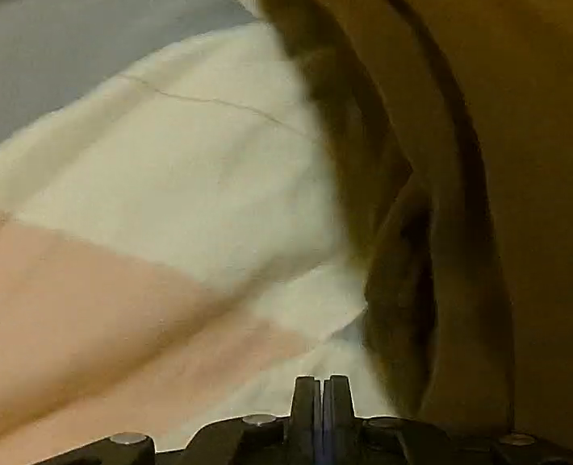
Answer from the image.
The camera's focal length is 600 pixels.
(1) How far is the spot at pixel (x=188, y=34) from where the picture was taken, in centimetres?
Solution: 21.3 centimetres
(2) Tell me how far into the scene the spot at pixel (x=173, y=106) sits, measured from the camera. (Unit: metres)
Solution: 0.193 metres
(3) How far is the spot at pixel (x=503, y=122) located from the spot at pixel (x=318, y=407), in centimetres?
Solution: 8.3 centimetres
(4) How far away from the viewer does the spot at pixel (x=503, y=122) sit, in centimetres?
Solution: 14.2 centimetres
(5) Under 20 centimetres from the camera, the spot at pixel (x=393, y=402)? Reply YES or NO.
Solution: YES
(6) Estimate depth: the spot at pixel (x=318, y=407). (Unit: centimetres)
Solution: 11.1 centimetres
